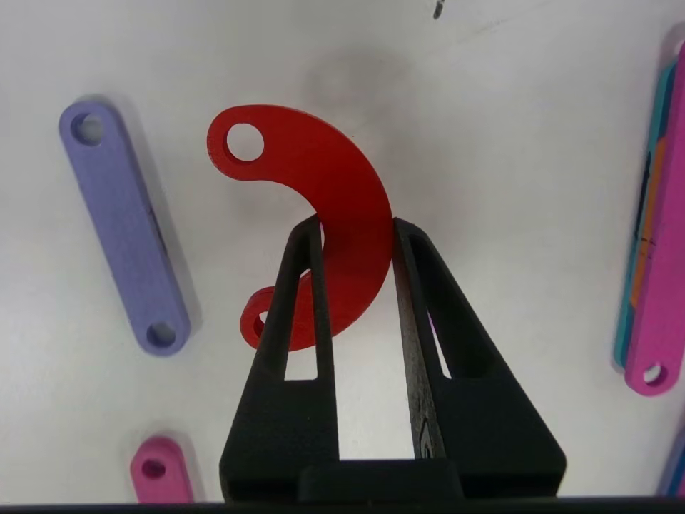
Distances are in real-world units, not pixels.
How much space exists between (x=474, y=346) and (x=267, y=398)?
3.9 centimetres

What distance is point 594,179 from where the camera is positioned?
0.554ft

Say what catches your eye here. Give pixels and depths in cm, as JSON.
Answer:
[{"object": "purple strip", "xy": [123, 228], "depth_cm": 14.9}, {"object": "red curve", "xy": [315, 172], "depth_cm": 11.6}]

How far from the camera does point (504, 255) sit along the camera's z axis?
6.77 inches

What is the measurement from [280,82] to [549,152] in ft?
0.319

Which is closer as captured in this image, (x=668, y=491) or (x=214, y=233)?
(x=214, y=233)

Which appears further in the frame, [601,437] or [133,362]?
[601,437]

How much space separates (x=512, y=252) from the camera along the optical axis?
0.172 metres

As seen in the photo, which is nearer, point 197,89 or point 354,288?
point 354,288

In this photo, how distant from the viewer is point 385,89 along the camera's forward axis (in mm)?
155

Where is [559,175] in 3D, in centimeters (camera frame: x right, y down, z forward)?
(7.8, -2.9, 16.7)

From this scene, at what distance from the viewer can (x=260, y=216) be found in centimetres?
16.0

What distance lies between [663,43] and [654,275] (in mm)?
80

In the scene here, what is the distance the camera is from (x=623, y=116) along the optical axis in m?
0.165

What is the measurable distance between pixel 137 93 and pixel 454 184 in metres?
0.112

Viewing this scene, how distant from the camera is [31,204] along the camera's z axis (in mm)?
151

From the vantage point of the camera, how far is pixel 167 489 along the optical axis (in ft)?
0.573

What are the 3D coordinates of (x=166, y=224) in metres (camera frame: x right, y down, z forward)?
(-0.061, -0.011, 0.157)
